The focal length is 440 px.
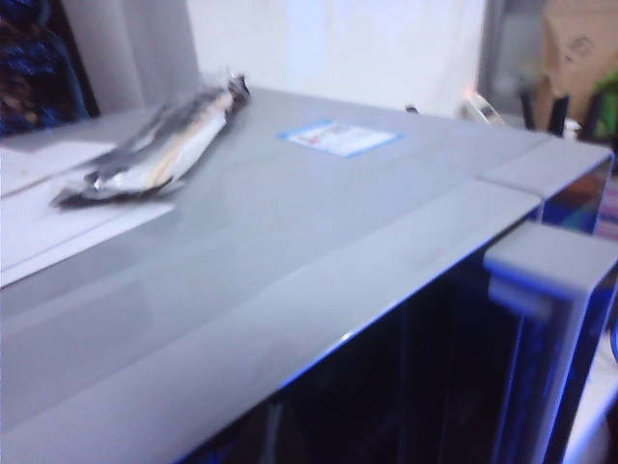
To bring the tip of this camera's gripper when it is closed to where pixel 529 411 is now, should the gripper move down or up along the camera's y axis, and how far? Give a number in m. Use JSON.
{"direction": "down", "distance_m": 0.028}

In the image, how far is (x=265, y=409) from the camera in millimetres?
91

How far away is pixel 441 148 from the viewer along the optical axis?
0.23 m

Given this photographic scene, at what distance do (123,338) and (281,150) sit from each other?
0.15 metres

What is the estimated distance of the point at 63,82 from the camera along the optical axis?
17.94 inches

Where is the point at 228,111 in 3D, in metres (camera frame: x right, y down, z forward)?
(-0.057, -0.078, 0.283)

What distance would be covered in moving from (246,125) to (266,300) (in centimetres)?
19.1

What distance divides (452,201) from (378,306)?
7.3 cm

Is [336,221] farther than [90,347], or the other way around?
[336,221]

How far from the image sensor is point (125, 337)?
0.12m

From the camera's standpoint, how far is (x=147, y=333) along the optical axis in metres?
0.12

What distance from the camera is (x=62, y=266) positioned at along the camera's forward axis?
14.8 centimetres

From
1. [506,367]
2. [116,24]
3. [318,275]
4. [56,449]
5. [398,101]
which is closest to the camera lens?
[56,449]

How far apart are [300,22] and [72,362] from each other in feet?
1.81

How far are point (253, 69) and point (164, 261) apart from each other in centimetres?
45.3

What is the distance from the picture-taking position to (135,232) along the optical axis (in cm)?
16.6

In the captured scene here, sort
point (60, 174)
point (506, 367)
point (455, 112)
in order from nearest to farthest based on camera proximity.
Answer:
point (506, 367), point (60, 174), point (455, 112)

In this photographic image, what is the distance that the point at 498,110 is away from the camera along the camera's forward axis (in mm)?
1016

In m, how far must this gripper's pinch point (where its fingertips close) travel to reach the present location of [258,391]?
0.006

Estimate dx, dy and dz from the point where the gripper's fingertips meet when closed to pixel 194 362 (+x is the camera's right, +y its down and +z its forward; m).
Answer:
(-0.021, -0.006, 0.012)

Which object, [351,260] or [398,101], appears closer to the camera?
[351,260]

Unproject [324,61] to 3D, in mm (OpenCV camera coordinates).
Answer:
(11, -240, 616)

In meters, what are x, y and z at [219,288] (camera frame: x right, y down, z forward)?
(-0.029, 0.017, 0.132)

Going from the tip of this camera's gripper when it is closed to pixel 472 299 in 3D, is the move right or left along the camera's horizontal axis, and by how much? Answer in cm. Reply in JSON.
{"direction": "right", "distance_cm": 6.4}

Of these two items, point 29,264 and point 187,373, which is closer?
point 187,373

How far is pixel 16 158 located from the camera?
0.25m

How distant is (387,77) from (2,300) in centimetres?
67.7
